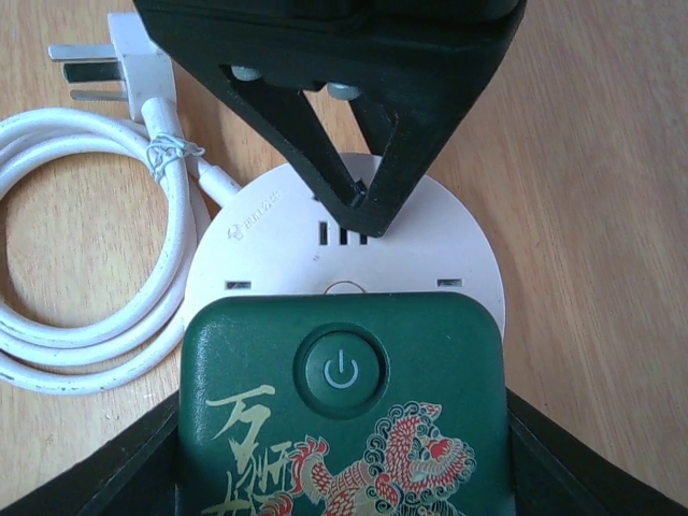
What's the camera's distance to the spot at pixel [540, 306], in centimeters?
Depth: 16.0 centimeters.
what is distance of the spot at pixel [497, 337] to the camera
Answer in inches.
2.9 inches, roughly.
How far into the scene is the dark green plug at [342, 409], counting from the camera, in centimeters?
6.8 centimeters or so.
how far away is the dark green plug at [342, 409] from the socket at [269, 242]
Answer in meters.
Around 0.077 meters.
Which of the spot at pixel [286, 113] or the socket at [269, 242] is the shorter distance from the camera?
Closer: the spot at pixel [286, 113]
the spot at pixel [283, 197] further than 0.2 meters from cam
No
